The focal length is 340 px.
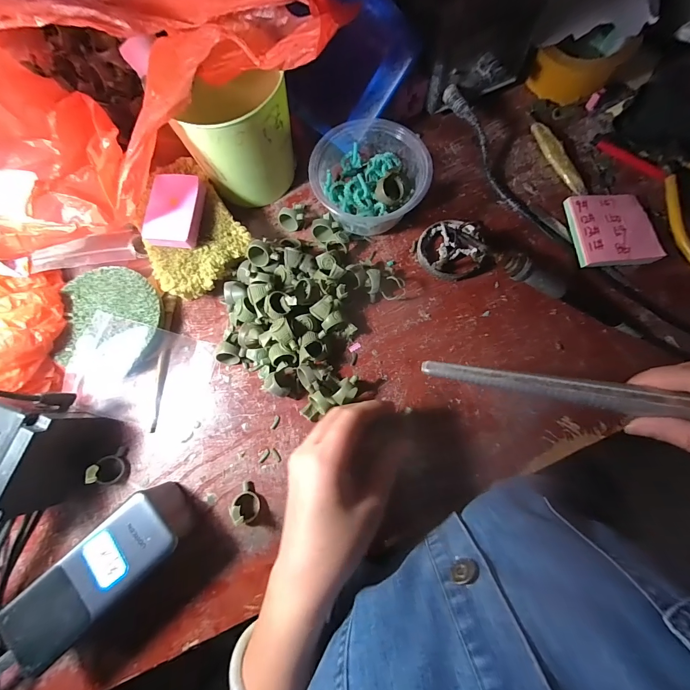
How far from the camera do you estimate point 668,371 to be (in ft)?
0.783

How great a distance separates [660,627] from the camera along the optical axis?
6.34 inches

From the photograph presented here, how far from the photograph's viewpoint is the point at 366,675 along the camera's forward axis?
0.595 ft

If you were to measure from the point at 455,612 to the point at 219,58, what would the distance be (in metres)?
0.443

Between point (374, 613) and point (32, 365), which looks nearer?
point (374, 613)

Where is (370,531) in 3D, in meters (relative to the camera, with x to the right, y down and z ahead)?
(0.017, 0.127, 0.238)

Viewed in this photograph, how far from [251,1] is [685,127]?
44.3cm

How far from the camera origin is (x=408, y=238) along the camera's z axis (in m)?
0.360

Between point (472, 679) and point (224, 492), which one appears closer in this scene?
point (472, 679)

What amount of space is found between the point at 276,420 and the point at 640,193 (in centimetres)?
45.2

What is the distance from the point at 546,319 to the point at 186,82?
1.246 feet

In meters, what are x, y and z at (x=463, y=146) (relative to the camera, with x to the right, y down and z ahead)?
(0.138, -0.233, 0.384)

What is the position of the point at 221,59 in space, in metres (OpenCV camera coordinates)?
(-0.108, -0.253, 0.281)

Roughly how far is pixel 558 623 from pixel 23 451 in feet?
1.168

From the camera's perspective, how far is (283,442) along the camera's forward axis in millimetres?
318

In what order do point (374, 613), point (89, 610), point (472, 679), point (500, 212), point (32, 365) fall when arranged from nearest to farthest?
point (472, 679) → point (374, 613) → point (89, 610) → point (32, 365) → point (500, 212)

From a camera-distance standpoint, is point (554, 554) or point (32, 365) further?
point (32, 365)

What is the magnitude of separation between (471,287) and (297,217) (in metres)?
0.195

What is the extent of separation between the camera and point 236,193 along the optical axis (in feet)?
1.130

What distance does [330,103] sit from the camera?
387 mm

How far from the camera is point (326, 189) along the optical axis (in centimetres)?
33.7

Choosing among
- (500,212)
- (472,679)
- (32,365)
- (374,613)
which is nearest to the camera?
(472,679)

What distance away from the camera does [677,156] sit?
34.9cm
